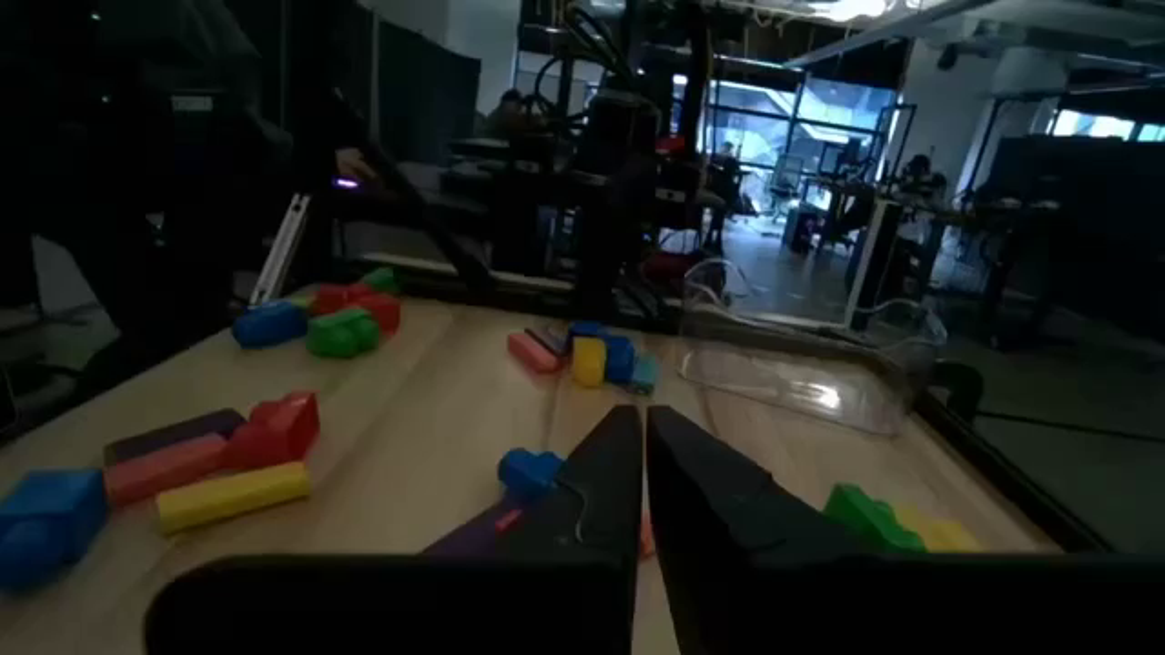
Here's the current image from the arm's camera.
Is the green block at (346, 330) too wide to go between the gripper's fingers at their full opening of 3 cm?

yes

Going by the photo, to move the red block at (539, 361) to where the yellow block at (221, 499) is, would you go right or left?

left

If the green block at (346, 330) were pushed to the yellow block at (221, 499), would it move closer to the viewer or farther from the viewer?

closer

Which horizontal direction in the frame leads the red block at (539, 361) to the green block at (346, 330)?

left

